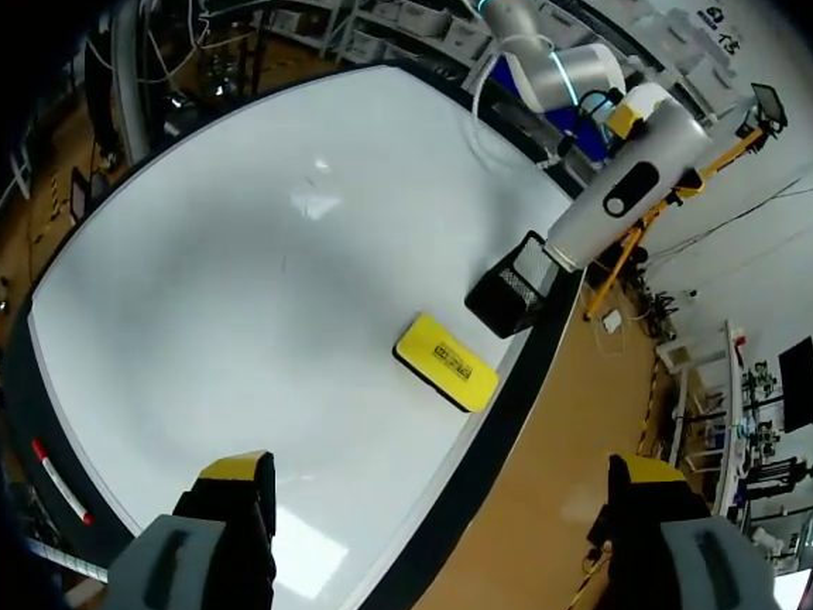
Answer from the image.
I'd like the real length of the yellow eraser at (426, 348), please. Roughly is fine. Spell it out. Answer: eleven centimetres
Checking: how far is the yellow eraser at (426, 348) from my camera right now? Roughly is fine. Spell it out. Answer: twenty-nine centimetres
